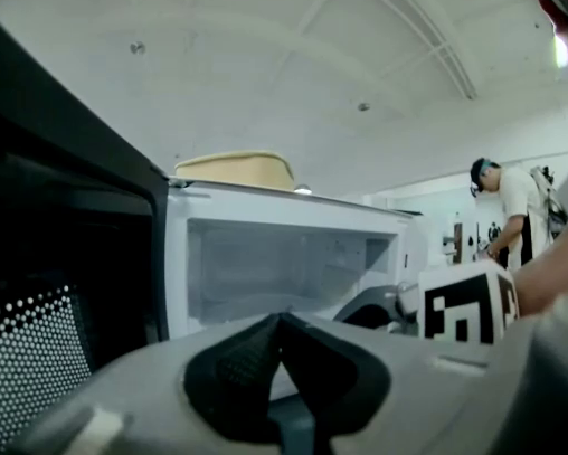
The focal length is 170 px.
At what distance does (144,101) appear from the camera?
206.6 centimetres

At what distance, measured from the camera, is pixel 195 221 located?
129mm

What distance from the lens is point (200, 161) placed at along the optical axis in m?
0.18

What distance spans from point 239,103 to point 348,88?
6.449 feet

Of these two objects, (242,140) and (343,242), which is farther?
(242,140)

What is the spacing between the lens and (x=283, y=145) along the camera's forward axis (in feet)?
13.16

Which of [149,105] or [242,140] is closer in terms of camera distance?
[149,105]

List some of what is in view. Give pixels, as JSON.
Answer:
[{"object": "person", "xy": [519, 196]}]

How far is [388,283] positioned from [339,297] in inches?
5.05

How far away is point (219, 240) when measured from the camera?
0.38 m

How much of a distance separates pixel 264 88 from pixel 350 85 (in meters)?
1.47

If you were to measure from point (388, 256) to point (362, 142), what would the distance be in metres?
4.12

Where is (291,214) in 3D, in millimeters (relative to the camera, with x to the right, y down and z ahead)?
(7, -13, 158)

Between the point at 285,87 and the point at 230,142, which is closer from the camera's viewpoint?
the point at 285,87

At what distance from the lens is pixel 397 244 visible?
24.4cm

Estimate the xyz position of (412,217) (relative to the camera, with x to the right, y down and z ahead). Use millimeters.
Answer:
(220, -18, 254)

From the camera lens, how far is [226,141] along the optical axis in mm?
3691

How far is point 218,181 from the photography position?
128 millimetres
